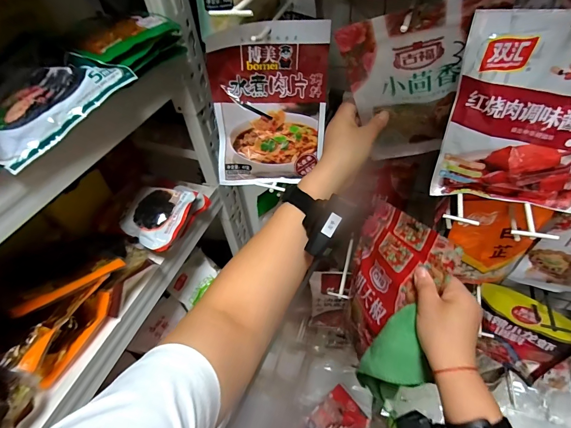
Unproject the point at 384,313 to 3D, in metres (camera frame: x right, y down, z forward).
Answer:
(0.140, 0.142, 0.457)

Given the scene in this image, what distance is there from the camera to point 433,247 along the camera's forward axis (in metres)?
0.41

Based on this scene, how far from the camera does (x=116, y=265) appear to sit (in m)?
0.55

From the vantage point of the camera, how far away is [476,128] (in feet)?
1.13

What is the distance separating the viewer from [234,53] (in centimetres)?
37.4

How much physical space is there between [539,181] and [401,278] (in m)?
0.19

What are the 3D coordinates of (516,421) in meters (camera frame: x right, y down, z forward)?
(0.656, 0.590, 0.916)

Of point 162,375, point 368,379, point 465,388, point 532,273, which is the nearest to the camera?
point 162,375

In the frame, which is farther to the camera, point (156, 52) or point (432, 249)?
point (156, 52)

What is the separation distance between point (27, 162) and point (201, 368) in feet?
0.96

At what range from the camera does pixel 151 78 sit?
0.48 m

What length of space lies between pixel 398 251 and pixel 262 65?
0.997 feet

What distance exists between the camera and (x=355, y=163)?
0.40 m

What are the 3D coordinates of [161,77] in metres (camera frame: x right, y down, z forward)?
(-0.193, -0.213, 0.503)

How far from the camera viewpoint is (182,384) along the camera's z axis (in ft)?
0.75

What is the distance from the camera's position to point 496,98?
1.058 feet

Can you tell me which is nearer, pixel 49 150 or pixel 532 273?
pixel 49 150

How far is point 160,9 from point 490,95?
475 mm

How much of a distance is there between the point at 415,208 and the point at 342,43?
30.6cm

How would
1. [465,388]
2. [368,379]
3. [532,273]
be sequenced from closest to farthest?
1. [465,388]
2. [368,379]
3. [532,273]

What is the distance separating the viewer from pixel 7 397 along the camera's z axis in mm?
447

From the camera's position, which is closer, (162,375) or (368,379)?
(162,375)

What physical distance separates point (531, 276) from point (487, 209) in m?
0.19
